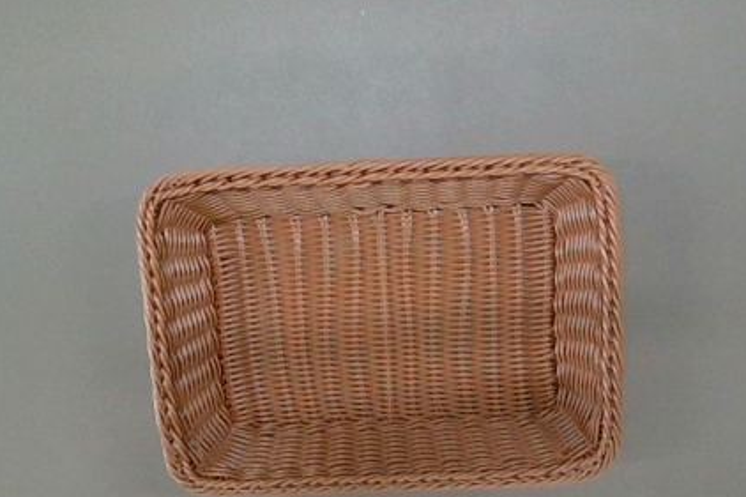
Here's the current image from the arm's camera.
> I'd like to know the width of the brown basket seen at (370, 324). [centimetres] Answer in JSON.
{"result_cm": 23.6}
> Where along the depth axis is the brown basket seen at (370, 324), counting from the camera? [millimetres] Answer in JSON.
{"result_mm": 551}
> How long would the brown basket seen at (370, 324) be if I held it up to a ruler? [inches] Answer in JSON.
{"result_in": 13.3}
